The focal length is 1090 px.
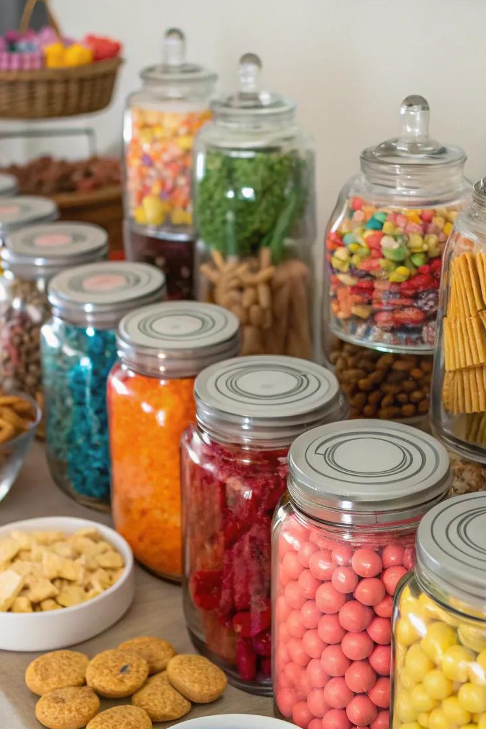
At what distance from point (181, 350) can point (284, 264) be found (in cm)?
28

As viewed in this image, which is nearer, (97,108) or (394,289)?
(394,289)

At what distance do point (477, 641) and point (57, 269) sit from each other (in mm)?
853

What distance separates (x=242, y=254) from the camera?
4.26 feet

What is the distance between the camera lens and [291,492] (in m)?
0.84

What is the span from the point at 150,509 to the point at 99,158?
1.08 metres

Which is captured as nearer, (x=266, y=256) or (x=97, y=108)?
(x=266, y=256)

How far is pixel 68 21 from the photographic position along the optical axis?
2278mm

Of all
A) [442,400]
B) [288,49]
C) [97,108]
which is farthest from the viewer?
[97,108]

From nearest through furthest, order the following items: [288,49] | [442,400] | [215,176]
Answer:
[442,400], [215,176], [288,49]

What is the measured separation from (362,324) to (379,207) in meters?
0.12

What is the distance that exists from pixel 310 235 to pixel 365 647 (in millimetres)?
655

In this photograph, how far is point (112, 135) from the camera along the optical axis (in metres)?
2.30

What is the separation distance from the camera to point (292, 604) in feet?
2.77

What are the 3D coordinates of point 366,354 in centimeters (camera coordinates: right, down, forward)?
(12, -1, 110)

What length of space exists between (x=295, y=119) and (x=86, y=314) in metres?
0.50

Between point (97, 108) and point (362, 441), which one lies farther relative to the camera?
point (97, 108)

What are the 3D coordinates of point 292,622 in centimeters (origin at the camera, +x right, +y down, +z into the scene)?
(4, 20, 85)

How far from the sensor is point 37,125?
2742 mm

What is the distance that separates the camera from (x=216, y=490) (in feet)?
3.12

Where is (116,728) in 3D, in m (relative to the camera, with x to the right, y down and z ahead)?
(-0.10, 0.30, 0.89)

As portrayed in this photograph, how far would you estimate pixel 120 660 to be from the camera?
967mm

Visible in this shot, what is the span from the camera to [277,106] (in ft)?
4.33
